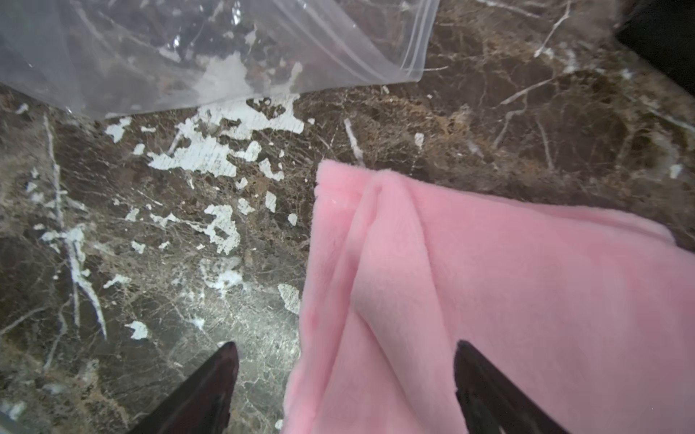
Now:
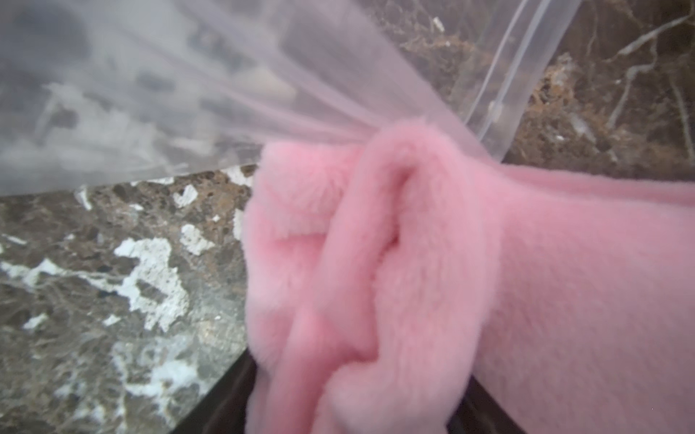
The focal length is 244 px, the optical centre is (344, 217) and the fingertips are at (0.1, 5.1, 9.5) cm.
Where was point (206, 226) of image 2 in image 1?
[251, 200]
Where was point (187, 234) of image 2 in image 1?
[241, 203]
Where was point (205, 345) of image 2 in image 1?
[247, 263]
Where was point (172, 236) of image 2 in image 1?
[233, 204]
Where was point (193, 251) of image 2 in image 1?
[244, 212]
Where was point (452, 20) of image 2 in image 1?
[394, 87]
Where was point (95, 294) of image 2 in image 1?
[193, 233]
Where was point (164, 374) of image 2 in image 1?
[225, 277]
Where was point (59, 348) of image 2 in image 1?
[174, 259]
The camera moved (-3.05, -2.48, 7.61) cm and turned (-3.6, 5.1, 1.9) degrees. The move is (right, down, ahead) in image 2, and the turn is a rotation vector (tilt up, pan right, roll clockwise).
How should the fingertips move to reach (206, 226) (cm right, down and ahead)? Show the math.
Match in image 1: (251, 200)
Lens distortion: small
With the camera's turn undone = (251, 200) rotated by (3.6, -5.1, -1.9) degrees = (224, 187)
Parallax in y = 187 − 226 = -39 px
Pixels from centre = 187 − 217 = -30 px
Depth = (focal length × move down − pixels from centre × move ahead) / parallax = (244 × (-2.48) − (-30) × 7.61) / (-39) = (-605.12 − (-228.3)) / (-39) = -376.82 / (-39) = 9.7 cm
Right of the camera = (x − centre x) × depth / focal length = (206 − 344) × 9.7 / 244 = -5.5 cm
Down from the camera = (y − centre y) × depth / focal length = (226 − 217) × 9.7 / 244 = 0.4 cm
From the fingertips = (right, down, depth) − fingertips = (-5.5, 0.4, 9.7) − (0.1, 5.1, 9.5) = (-5.6, -4.7, 0.2) cm
Between the fingers? no
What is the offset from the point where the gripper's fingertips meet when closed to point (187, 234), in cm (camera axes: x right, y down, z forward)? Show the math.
Match in image 1: (241, 203)
Lens distortion: small
With the camera's turn undone = (241, 203) rotated by (3.6, -5.1, -1.9) degrees = (213, 191)
Parallax in y = 191 − 234 = -43 px
Pixels from centre = 191 − 217 = -26 px
Depth = (focal length × move down − pixels from centre × move ahead) / parallax = (244 × (-2.48) − (-26) × 7.61) / (-43) = (-605.12 − (-197.86)) / (-43) = -407.26 / (-43) = 9.5 cm
Right of the camera = (x − centre x) × depth / focal length = (187 − 344) × 9.5 / 244 = -6.1 cm
Down from the camera = (y − centre y) × depth / focal length = (234 − 217) × 9.5 / 244 = 0.7 cm
From the fingertips = (right, down, depth) − fingertips = (-6.1, 0.7, 9.5) − (0.1, 5.1, 9.5) = (-6.2, -4.4, 0.0) cm
Between the fingers? no
